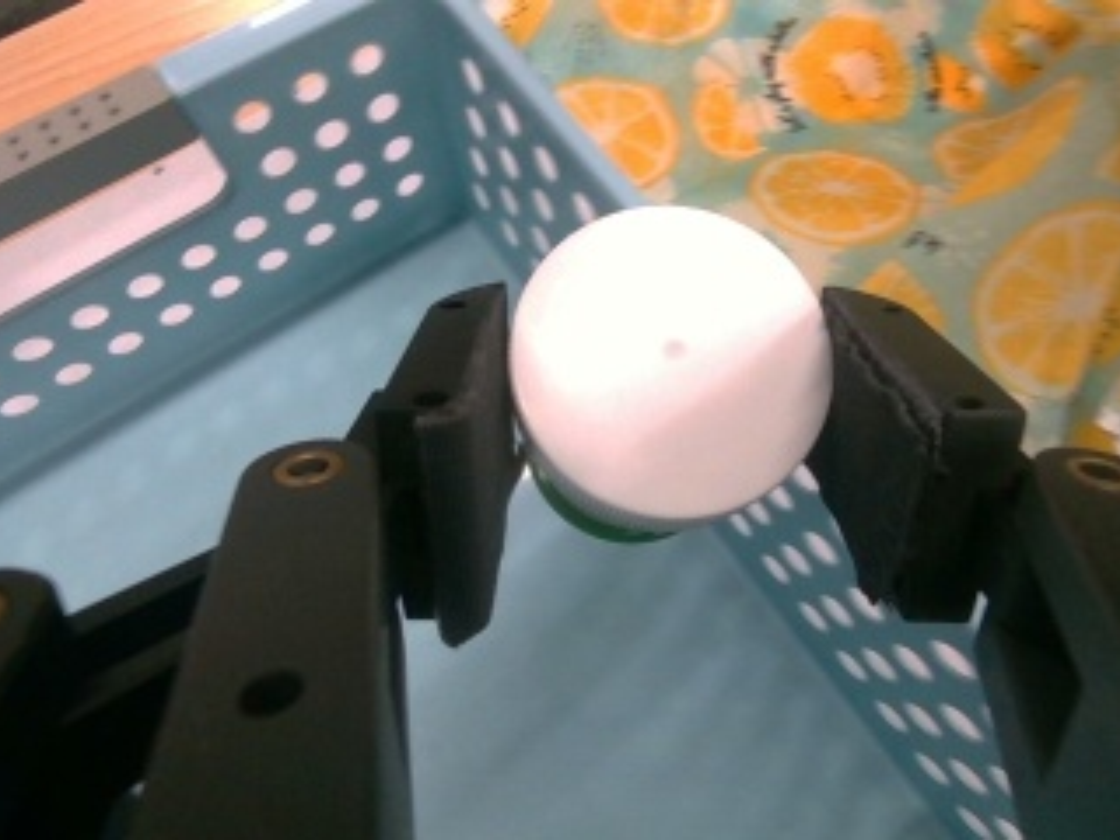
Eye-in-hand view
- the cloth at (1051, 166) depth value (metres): 0.176
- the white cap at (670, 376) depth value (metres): 0.084
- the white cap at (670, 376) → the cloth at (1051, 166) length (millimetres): 144
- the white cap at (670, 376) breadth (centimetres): 3.7
